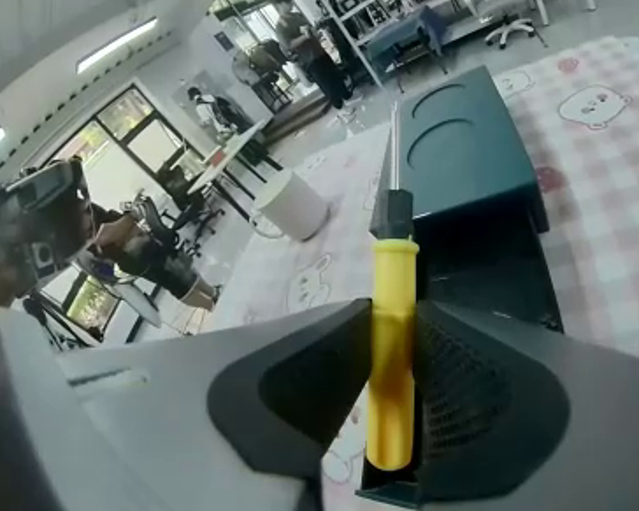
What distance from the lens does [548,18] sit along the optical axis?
3.853 ft

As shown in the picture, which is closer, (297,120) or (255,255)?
(255,255)

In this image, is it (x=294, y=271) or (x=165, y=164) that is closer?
(x=294, y=271)

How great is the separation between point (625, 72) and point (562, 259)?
28.3 cm

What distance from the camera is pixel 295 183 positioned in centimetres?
39.3

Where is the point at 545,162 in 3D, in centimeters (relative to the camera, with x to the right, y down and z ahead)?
(22.9, -8.3, 19.6)

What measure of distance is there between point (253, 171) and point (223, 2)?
4.733 metres

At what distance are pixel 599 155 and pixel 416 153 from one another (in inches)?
7.61

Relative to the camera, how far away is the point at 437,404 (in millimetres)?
98

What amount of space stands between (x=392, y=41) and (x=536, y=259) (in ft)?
8.491

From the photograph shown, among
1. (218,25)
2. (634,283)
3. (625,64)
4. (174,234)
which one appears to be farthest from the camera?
(218,25)

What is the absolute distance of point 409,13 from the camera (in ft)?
5.845

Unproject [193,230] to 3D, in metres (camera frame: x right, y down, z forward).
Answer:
(-1.998, -0.312, 4.301)

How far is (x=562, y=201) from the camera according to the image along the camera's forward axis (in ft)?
0.562

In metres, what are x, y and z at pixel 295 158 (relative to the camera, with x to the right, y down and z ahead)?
(-0.341, -1.211, 3.325)

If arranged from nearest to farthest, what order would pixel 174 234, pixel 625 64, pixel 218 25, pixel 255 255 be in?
pixel 625 64
pixel 255 255
pixel 174 234
pixel 218 25

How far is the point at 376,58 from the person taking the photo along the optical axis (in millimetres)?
2061

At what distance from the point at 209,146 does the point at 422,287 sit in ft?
17.410

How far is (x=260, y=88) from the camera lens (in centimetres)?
492.7

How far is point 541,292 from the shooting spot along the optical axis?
159 mm

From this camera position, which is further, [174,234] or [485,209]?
[174,234]

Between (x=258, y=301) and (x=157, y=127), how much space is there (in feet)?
18.097

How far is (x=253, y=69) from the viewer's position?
15.487ft
